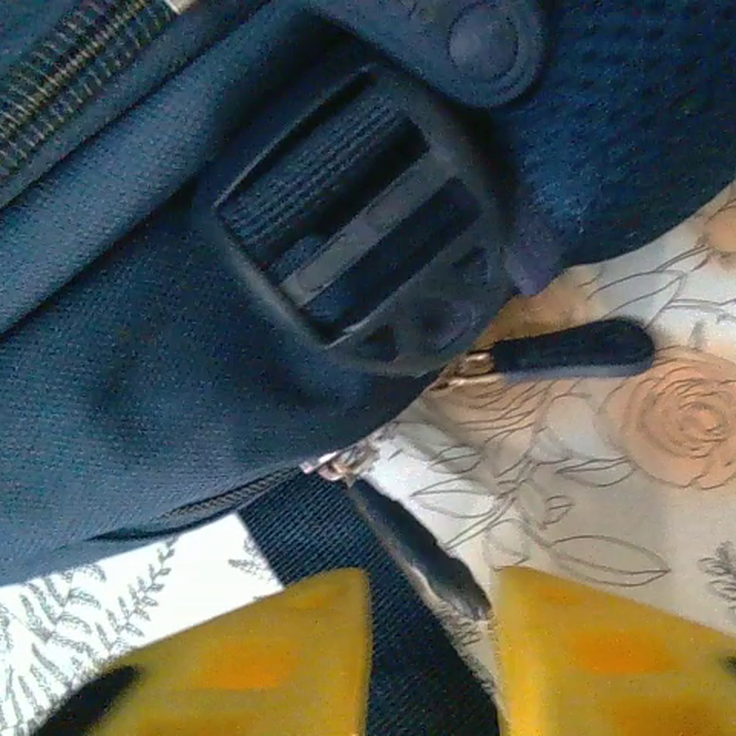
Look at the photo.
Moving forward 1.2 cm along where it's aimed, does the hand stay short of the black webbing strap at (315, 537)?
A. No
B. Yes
B. Yes
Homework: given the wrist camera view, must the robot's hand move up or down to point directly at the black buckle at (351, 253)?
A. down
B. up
B. up
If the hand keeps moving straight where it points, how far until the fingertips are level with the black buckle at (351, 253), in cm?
0.7 cm
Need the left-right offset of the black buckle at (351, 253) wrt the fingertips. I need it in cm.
Left 1.1 cm
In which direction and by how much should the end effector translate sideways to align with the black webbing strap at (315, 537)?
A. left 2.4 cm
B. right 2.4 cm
A. left 2.4 cm
